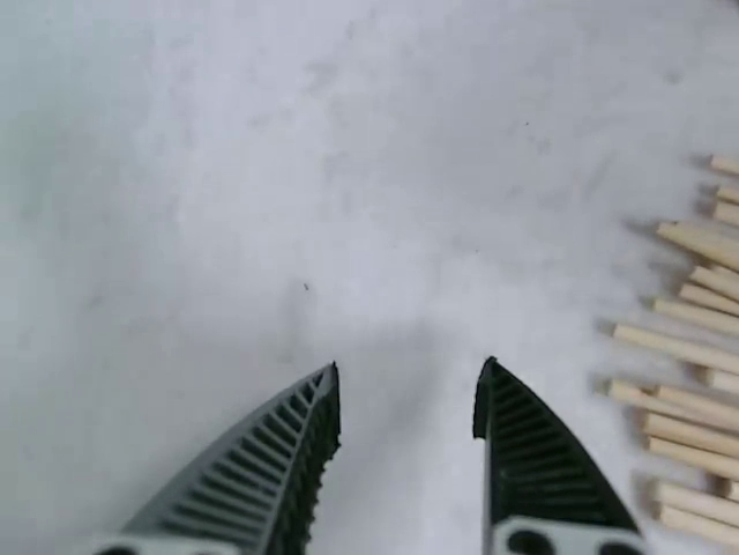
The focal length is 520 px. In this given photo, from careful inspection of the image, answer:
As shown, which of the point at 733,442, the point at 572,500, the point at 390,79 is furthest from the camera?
the point at 390,79

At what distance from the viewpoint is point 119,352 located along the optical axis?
139 millimetres

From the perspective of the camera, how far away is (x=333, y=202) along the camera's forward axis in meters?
0.143

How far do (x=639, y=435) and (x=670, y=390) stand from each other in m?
0.015

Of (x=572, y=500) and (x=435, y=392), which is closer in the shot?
(x=572, y=500)

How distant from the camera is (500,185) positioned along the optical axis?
0.469 ft

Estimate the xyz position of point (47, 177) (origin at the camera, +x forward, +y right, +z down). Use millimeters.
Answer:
(146, -85, -26)

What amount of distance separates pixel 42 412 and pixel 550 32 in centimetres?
17.1

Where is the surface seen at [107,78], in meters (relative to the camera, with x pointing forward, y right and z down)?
(0.149, -0.071, -0.054)

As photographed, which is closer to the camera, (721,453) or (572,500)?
(572,500)

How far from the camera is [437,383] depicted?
13.7 cm

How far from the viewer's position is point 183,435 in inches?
5.35

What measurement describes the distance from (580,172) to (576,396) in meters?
0.059

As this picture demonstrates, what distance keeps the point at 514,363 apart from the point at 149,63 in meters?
0.130

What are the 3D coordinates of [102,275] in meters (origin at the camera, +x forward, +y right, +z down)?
(0.142, -0.069, 0.001)

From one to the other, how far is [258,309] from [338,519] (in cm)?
5.7

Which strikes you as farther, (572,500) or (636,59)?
(636,59)

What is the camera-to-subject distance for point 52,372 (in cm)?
13.9

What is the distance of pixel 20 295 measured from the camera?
0.141 m

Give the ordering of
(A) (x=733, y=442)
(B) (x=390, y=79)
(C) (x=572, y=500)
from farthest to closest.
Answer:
(B) (x=390, y=79), (A) (x=733, y=442), (C) (x=572, y=500)

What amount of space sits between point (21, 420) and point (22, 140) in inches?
3.00

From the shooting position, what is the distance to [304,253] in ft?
0.465

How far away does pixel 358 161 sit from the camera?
0.145 metres
